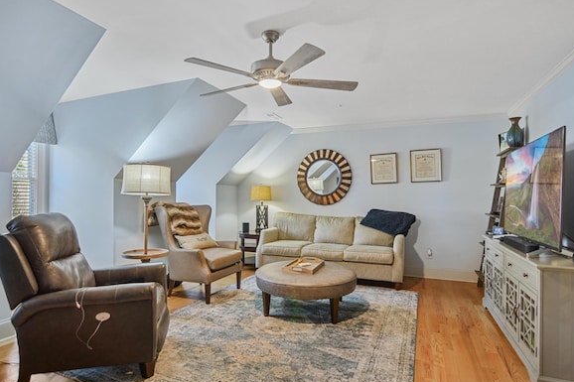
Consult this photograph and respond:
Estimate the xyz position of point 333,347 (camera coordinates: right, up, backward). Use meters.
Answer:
(0.35, -1.20, -2.43)

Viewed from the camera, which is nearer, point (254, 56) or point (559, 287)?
point (559, 287)

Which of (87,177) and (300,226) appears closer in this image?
(87,177)

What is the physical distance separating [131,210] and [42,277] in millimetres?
2016

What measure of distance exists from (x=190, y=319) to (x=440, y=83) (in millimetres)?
3350

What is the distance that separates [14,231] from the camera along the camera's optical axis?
6.10ft

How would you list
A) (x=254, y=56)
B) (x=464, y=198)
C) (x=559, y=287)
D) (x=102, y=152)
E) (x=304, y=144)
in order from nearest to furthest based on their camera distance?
(x=559, y=287) < (x=254, y=56) < (x=102, y=152) < (x=464, y=198) < (x=304, y=144)

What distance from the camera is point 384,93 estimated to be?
139 inches

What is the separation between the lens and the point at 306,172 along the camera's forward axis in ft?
17.9

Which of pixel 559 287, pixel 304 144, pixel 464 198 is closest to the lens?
pixel 559 287

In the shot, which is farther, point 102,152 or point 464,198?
point 464,198

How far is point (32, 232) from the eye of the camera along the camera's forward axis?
1.89 meters

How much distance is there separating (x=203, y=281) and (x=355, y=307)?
163 centimetres

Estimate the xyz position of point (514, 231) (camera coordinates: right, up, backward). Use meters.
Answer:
(2.01, -0.36, -2.81)

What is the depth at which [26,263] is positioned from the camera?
5.98 feet

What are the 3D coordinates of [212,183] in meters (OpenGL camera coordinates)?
(-1.29, 0.14, -5.48)

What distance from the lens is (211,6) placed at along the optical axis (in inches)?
75.4

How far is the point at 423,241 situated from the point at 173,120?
3.76 meters

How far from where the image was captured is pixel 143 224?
13.0 ft

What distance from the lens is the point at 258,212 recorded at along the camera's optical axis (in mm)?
5640

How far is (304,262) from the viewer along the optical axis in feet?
11.1

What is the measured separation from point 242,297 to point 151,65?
2.54 m

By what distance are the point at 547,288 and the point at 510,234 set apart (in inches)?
52.6
